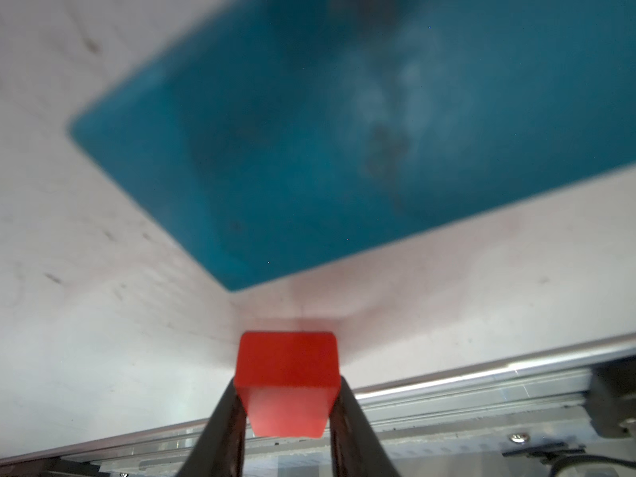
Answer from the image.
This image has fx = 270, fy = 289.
**Question:** Is it more than 3cm from the camera to the spot at (600, 296)? Return a boolean.
**Answer:** true

**Question:** Work out which of the spot at (310, 455) and the red block at (287, 358) is closer to the camera.
**Answer:** the red block at (287, 358)

**Question:** How far back from the lens is the spot at (151, 445)? Measure in cm. No need to be exact.
**Answer:** 20cm

**Question:** camera to the spot at (99, 419) distance pls
Measure in cm. No need to be exact.
**Answer:** 15cm

